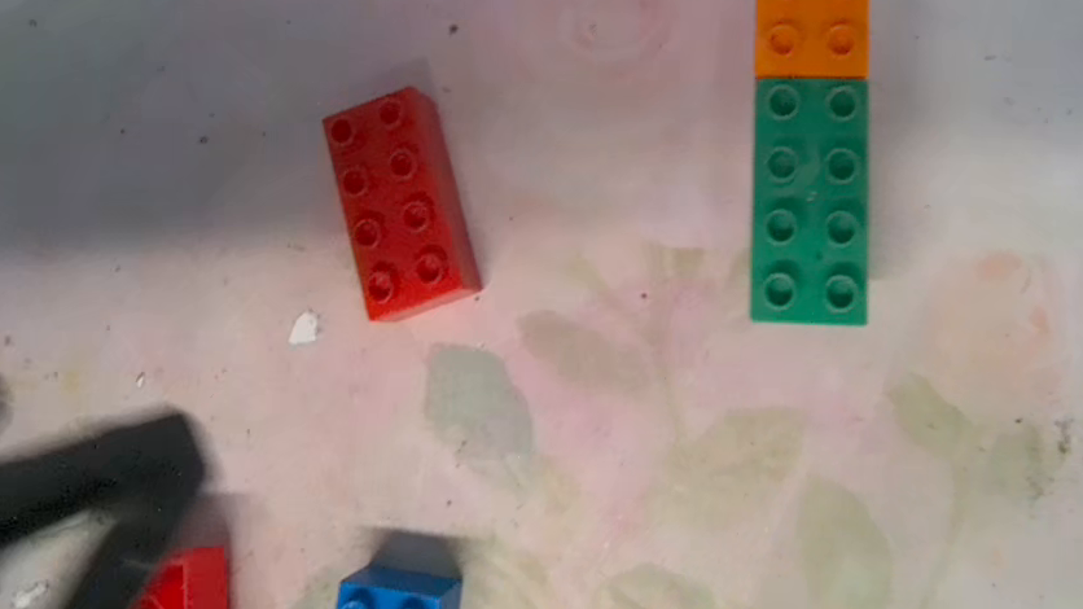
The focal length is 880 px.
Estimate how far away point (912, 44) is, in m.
0.287
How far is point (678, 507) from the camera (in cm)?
27.4
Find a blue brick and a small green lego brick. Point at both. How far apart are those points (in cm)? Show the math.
Blue brick: at (393, 604), depth ≈ 26.1 cm
Small green lego brick: at (815, 113), depth ≈ 24.8 cm
Difference across the image ≈ 18.3 cm
Depth difference = 26.1 − 24.8 = 1.3 cm
Distance = √(difference across the image² + depth difference²) = √(18.3² + 1.3²) = 18.3 cm
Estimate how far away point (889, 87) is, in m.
0.285
